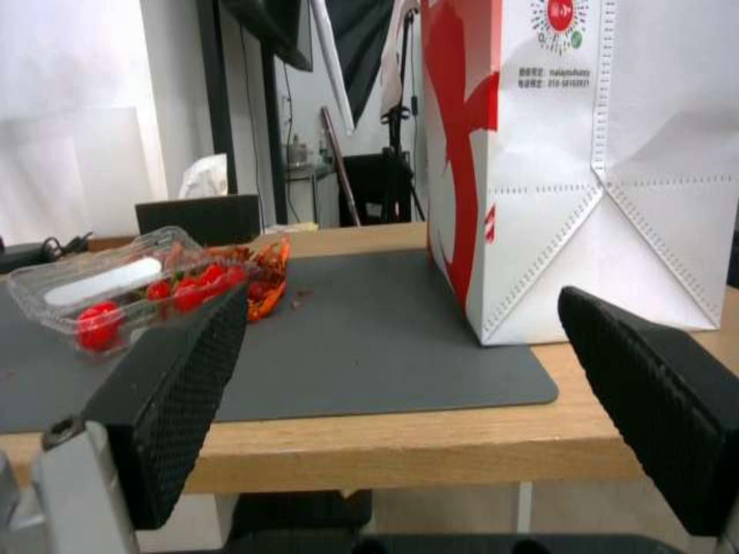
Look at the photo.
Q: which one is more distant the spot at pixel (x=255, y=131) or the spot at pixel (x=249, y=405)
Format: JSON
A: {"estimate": "spot at pixel (x=255, y=131)"}
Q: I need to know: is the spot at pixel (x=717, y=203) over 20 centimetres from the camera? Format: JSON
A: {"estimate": true}
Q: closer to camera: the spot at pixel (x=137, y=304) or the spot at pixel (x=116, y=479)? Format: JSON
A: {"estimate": "spot at pixel (x=116, y=479)"}
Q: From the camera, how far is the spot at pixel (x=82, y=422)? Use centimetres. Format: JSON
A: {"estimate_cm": 6.8}
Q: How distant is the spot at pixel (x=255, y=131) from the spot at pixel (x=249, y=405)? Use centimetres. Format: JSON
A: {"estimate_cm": 121.0}
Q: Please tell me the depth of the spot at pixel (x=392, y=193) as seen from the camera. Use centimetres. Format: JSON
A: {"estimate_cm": 229.0}
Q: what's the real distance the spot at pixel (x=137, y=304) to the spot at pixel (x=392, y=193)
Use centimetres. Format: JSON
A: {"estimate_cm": 200.1}
